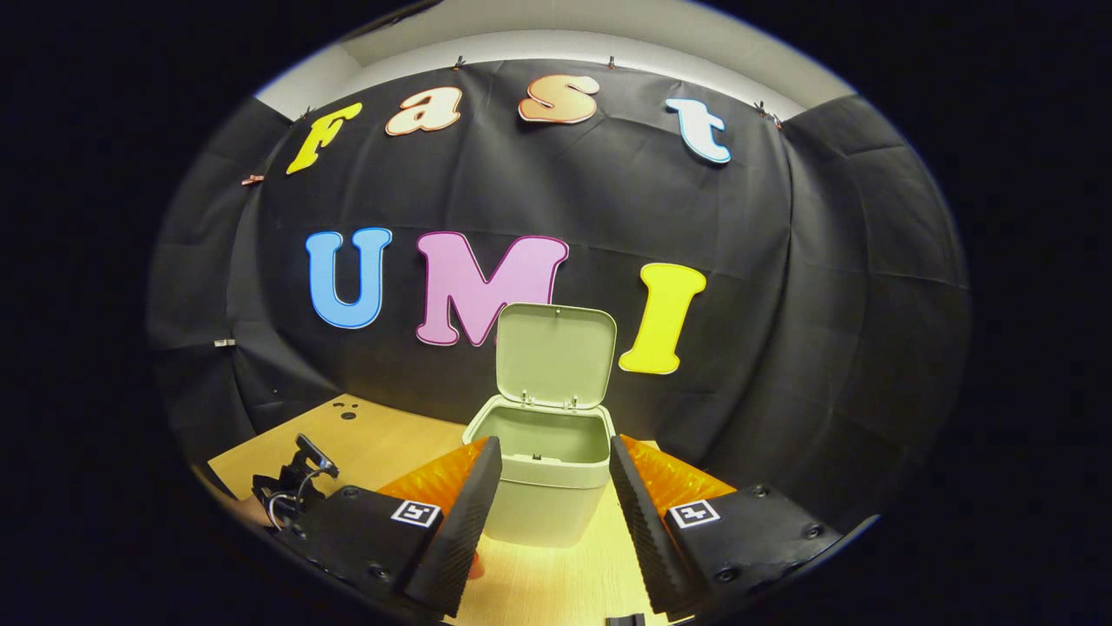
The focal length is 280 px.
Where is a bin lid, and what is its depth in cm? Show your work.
Location: (553, 353)
Edge pixels: (496, 350), (612, 360)
Apparent span = √((612 - 496)² + (360 - 350)²) = 116 px
Real span ≈ 19.3 cm
Depth = focal length · real span / apparent span = 280 · 19.3 / 116 = 46.6 cm
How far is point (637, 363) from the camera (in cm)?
63.7
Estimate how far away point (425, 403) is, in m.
0.74
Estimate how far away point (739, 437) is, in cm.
60.0
